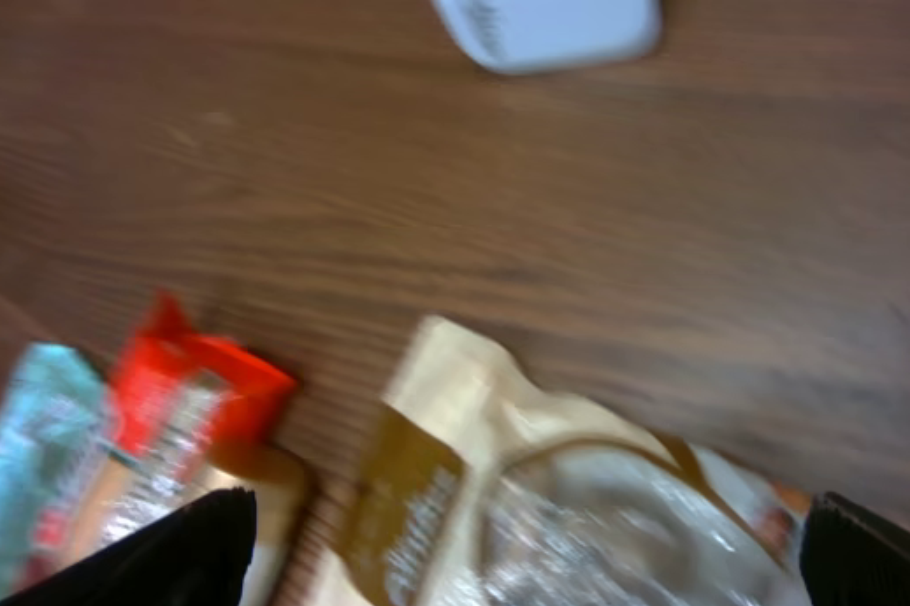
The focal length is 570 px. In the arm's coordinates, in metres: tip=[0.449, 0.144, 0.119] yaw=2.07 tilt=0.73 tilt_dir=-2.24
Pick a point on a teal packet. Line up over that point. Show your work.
Teal packet: pixel (43, 450)
Spot straight below the gripper: (634, 483)
Gap right in the image ≈ -0.301 m
Gap up in the image ≈ 0.010 m
Image right, in the arm's axes = (cos(yaw), sin(yaw)) = (cos(2.07), sin(2.07)) = (-0.479, 0.878)
Image up, in the arm's axes = (-sin(yaw), cos(yaw)) = (-0.878, -0.479)
Move = gap right × image right + gap up × image up = -0.301 × (-0.479, 0.878) + 0.010 × (-0.878, -0.479) = (0.135, -0.269) m
Goal = tip + move = (0.449, 0.144) + (0.135, -0.269) = (0.584, -0.125) m
Distance to move = √(0.135² + (-0.269)²) = 0.301 m
Lined up already (within 0.02 m)? 0.301 ≥ 0.02, so no
